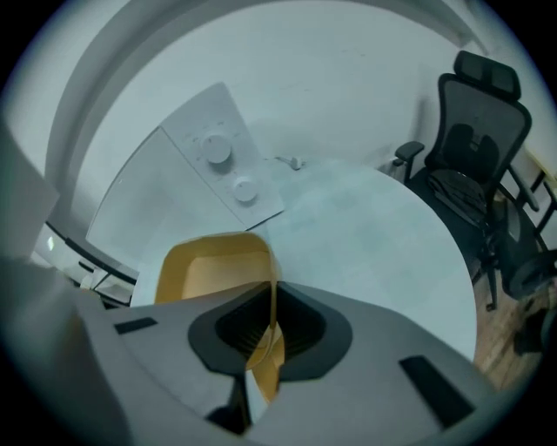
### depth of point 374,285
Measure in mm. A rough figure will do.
151 mm

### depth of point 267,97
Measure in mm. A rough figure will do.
369 mm

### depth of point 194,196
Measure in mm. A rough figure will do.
192 mm

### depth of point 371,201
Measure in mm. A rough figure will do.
230 mm

